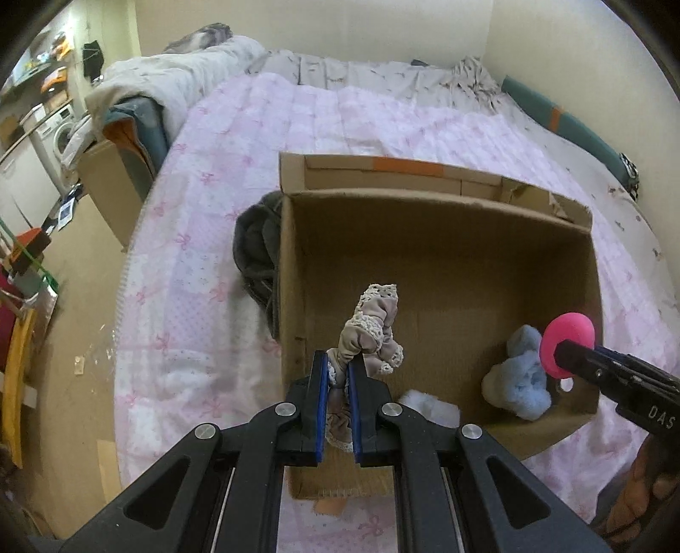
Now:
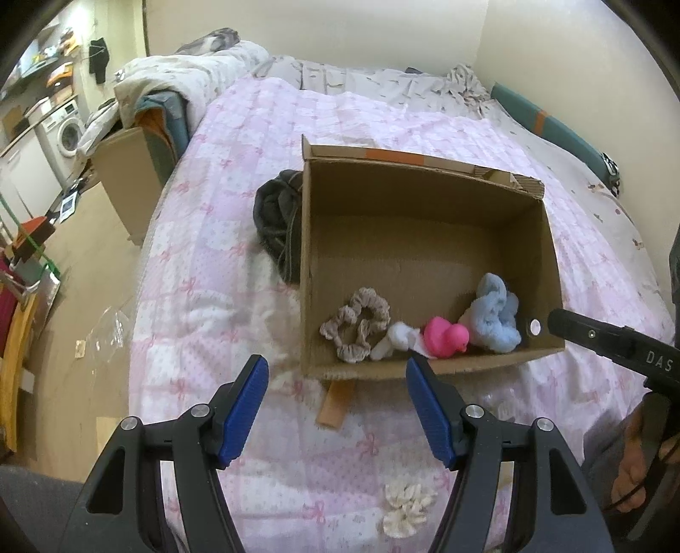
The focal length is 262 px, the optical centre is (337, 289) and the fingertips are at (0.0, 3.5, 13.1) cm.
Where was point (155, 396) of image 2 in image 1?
[140, 466]
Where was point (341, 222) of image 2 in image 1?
[343, 264]
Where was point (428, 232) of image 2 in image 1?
[452, 272]
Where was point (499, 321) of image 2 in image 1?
[531, 384]
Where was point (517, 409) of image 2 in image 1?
[535, 474]
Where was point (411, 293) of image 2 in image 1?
[430, 351]
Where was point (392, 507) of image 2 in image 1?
out of view
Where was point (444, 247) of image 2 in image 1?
[470, 290]
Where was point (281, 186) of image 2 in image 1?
[265, 214]
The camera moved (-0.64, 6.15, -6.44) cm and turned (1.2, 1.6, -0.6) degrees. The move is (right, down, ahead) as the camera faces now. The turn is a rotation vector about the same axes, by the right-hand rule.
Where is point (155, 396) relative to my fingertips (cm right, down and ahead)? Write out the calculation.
Match in image 1: (140, 466)
Lens distortion: too large to triangulate
Depth by eye ≈ 21.4 cm
Right of the camera ≈ -19.4 cm
Down from the camera ≈ 11.4 cm
Offset = (right, down, depth) − fingertips = (-19.4, 11.4, 21.4) − (0.0, 3.5, 13.1) = (-19.4, 7.9, 8.3) cm
Would closing now pinch that exact spot? no
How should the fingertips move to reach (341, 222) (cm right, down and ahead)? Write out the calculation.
Match in image 1: (343, 264)
Lens distortion: small
Corrected for the turn = (343, 264) rotated by (-1.2, -1.6, 0.6) degrees = (336, 270)
Disparity in y = 270 − 222 = 48 px
Pixels from centre = 270 − 289 = -19 px
Depth = (focal length × move down − pixels from centre × move ahead) ÷ disparity = (262 × 6.15 − (-19) × (-6.44)) ÷ 48 = (1611.3 − 122.36) ÷ 48 = 1488.94 ÷ 48 = 31.0 cm
Right of the camera ≈ 0.6 cm
Down from the camera ≈ -8.1 cm
Offset = (right, down, depth) − fingertips = (0.6, -8.1, 31.0) − (0.0, 3.5, 13.1) = (0.6, -11.6, 17.9) cm
Would closing now pinch that exact spot? no
